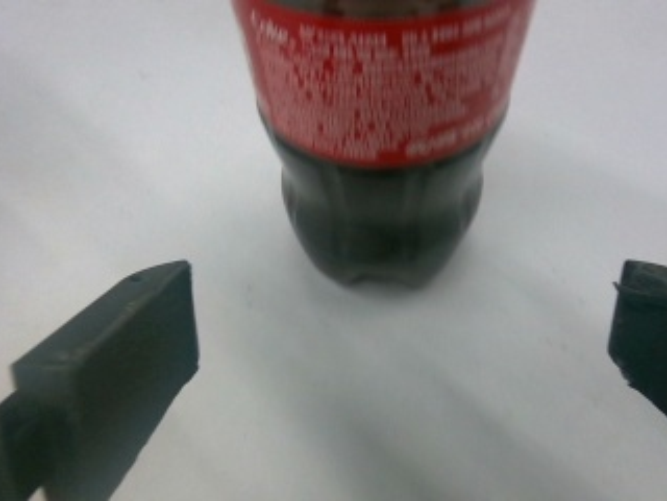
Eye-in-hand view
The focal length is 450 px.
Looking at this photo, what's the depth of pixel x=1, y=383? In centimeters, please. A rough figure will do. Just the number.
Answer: 14
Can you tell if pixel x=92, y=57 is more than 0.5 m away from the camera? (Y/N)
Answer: N
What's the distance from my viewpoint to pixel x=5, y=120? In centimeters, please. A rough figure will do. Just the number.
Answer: 22
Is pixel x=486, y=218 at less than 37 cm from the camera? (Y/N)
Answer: Y
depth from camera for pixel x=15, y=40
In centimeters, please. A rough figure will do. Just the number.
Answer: 26
